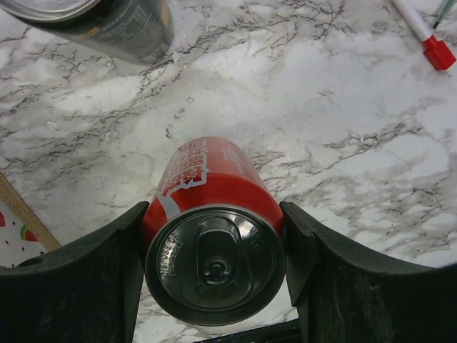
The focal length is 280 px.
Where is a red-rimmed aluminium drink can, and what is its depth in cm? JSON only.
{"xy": [207, 203], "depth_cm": 10.9}
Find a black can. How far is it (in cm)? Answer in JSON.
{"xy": [132, 30], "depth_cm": 13.2}
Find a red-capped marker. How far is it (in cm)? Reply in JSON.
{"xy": [437, 53], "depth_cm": 24.7}
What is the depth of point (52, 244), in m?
0.272
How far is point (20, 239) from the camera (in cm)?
24.8
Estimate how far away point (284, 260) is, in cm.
10.8
